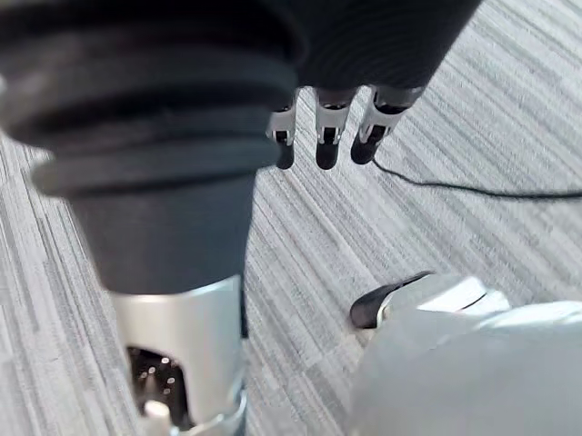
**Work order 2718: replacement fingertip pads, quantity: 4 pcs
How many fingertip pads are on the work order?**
4 pcs

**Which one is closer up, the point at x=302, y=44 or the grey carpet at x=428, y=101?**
The point at x=302, y=44.

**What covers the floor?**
Grey streaked carpet

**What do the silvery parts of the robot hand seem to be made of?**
Metal, or metal-look plastic

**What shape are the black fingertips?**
Rounded

